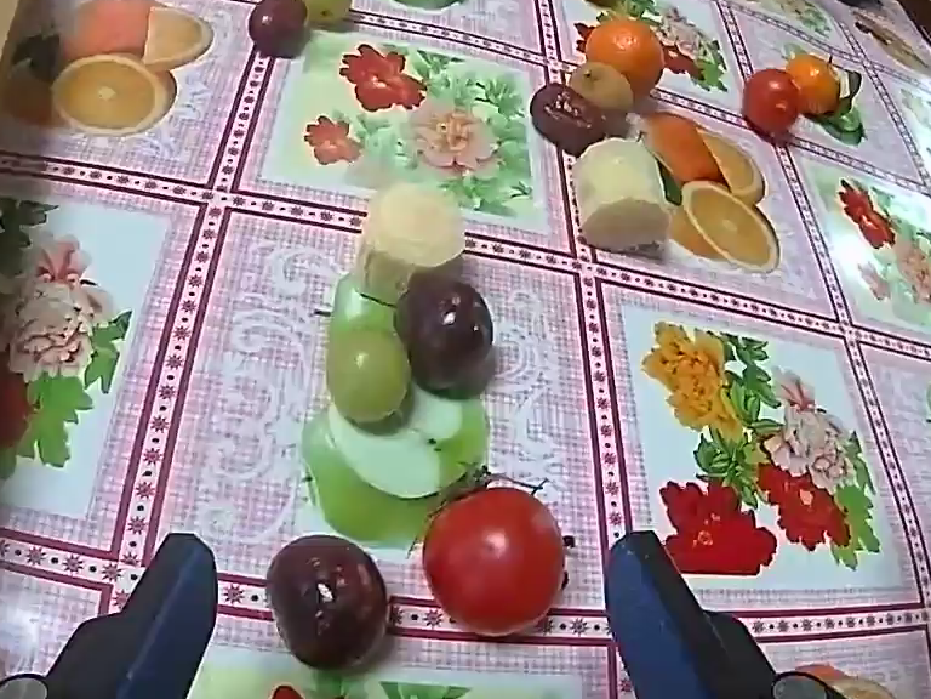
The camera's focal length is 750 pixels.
> Suppose the image were accidentally flipped horizontally. Would the red tomato at (491, 560) then show up to the left or right of the dark plum?
left
> After rotating the image 180 degrees, would the dark plum be shown lower than the green fruit at (370, 371)?
no
> Is this statement false or true: the smaller tomato at (770, 98) is not to the right of the dark plum?
false
> To get the smaller tomato at (770, 98) sliding away from the green fruit at (370, 371), which side of it do I hit, right or left, camera view?
left
